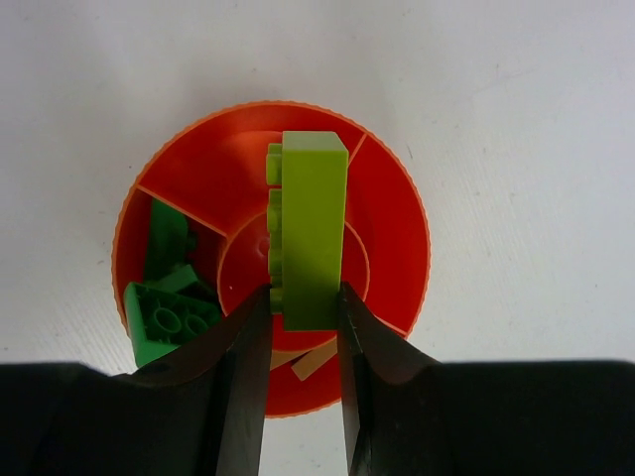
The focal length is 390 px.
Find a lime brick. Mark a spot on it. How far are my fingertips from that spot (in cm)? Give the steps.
Where the fingertips would meet: pixel (305, 291), depth: about 14.9 cm
Lime brick: pixel (313, 233), depth: about 12.2 cm
Forward = object depth - fingertip depth = 12.2 - 14.9 = -2.7 cm
Right of the fingertips: about 0.3 cm
Down from the fingertips: about -2.1 cm
Distance = sqrt(forward^2 + right^2 + down^2) = sqrt((-2.7)^2 + 0.3^2 + (-2.1)^2) = 3.4 cm
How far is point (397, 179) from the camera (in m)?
0.19
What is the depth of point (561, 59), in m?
0.32
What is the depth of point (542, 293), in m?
0.34
